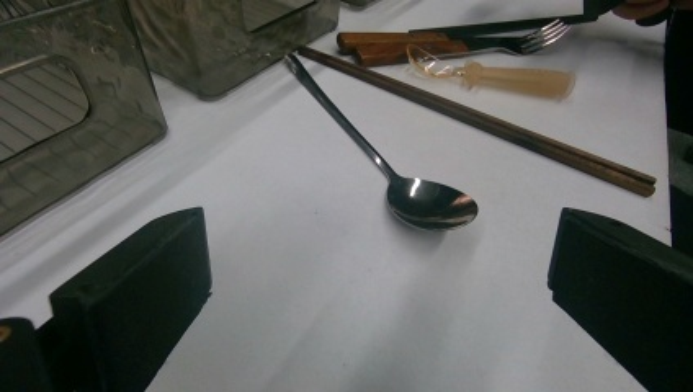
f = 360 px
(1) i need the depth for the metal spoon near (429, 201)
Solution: ~17 cm.
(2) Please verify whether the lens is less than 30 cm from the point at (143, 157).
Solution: Yes.
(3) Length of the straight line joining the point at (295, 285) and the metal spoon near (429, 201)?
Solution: ~8 cm.
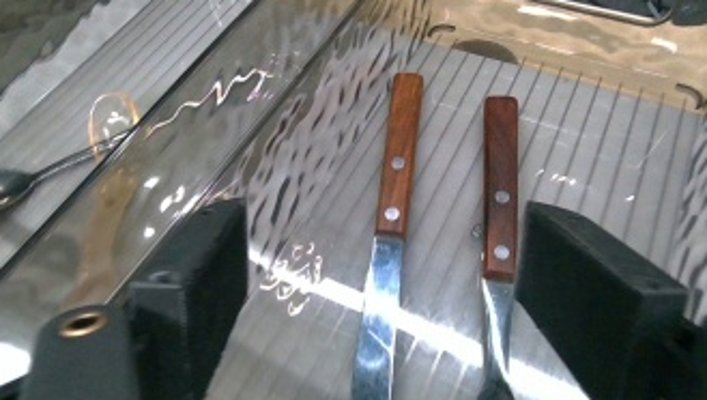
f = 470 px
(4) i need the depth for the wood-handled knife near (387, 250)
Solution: ~20 cm.
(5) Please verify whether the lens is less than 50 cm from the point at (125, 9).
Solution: Yes.
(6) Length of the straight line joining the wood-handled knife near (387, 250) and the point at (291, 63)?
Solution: ~10 cm.
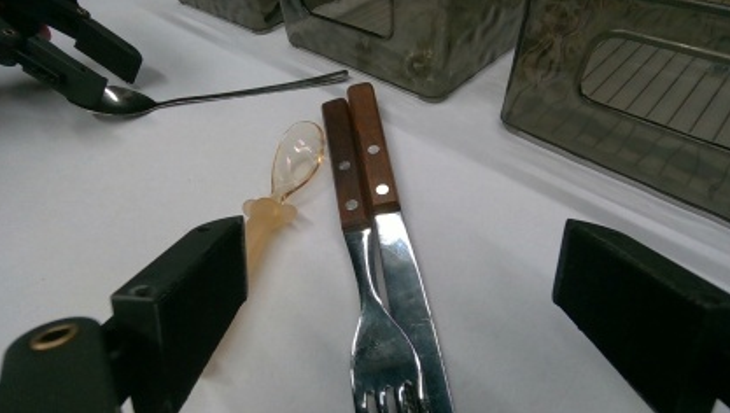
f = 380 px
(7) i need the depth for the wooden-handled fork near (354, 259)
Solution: ~16 cm.
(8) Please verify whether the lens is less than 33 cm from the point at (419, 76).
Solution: Yes.
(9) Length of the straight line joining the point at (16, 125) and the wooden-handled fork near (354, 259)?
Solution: ~27 cm.
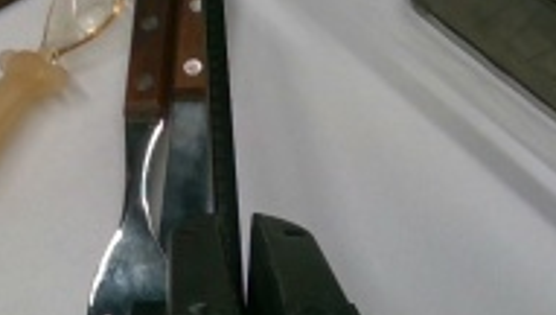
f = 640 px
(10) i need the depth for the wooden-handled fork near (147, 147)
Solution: ~19 cm.
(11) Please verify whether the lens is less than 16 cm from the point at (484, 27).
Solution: No.
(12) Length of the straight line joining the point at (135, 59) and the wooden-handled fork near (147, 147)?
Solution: ~3 cm.
